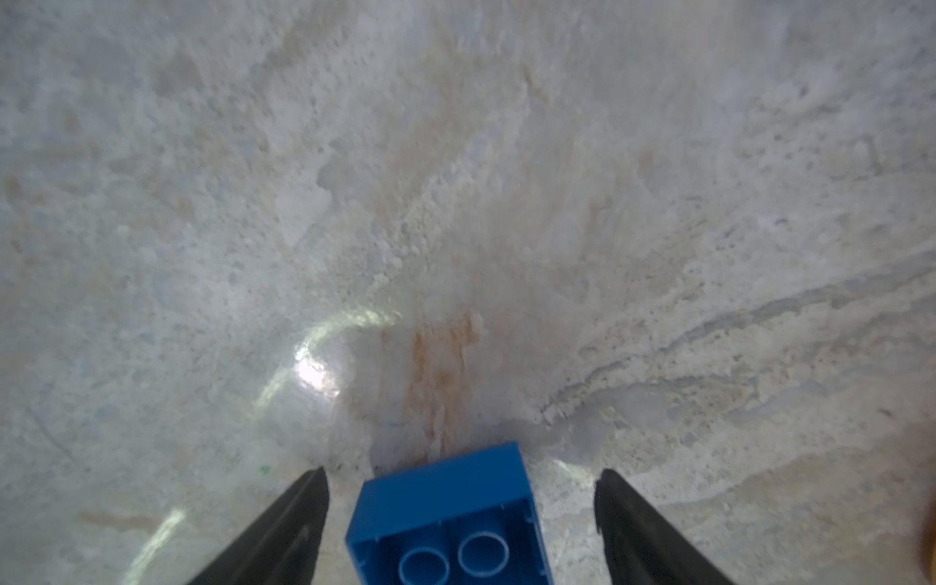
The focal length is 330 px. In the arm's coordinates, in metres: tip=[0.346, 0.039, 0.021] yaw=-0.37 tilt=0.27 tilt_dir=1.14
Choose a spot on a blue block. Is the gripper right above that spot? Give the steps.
Blue block: pixel (427, 529)
Where the gripper would land: (457, 489)
Error right in the picture ≈ -0.009 m
Error up in the picture ≈ -0.005 m
Picture right, in the arm's axes = (cos(yaw), sin(yaw)) = (cos(-0.37), sin(-0.37)) = (0.932, -0.362)
Picture up, in the arm's axes = (-sin(yaw), cos(yaw)) = (0.362, 0.932)
Move = error right · picture right + error up · picture up = -0.009 · (0.932, -0.362) + (-0.005) · (0.362, 0.932) = (-0.010, -0.001) m
New position = tip + move = (0.346, 0.039) + (-0.010, -0.001) = (0.336, 0.038) m
Distance to move = √((-0.010)² + (-0.001)²) = 0.010 m
Lined up (within 0.02 m)? 0.010 < 0.02, so yes
